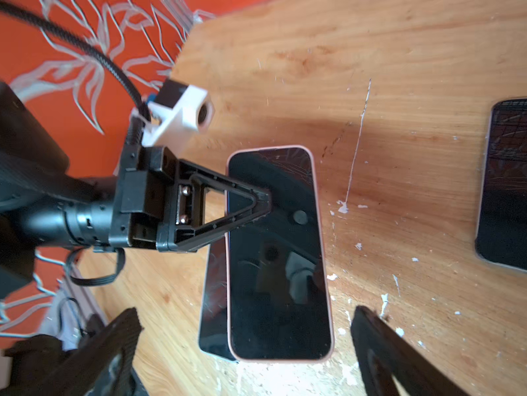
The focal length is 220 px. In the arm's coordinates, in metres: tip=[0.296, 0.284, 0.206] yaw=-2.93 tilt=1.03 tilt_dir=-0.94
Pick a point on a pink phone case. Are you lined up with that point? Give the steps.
Pink phone case: pixel (274, 360)
Going straight down, the gripper lands at: (307, 311)
Offset right in the picture ≈ -0.025 m
Offset up in the picture ≈ -0.028 m
Picture right, in the arm's axes = (cos(yaw), sin(yaw)) = (cos(-2.93), sin(-2.93)) = (-0.978, -0.210)
Picture up, in the arm's axes = (-sin(yaw), cos(yaw)) = (0.210, -0.978)
Move = offset right · picture right + offset up · picture up = -0.025 · (-0.978, -0.210) + (-0.028) · (0.210, -0.978) = (0.019, 0.033) m
Goal = tip + move = (0.296, 0.284) + (0.019, 0.033) = (0.315, 0.317) m
Length of the move = √(0.019² + 0.033²) = 0.038 m
Lined up (within 0.02 m)? 0.038 ≥ 0.02, so no
